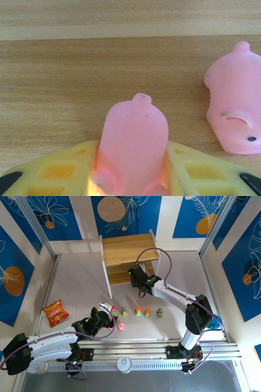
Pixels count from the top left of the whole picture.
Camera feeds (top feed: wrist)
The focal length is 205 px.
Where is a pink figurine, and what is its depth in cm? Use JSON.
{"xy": [131, 145], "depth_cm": 7.4}
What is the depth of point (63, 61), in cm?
11.6
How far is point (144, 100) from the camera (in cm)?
8.3
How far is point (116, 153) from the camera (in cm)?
7.4
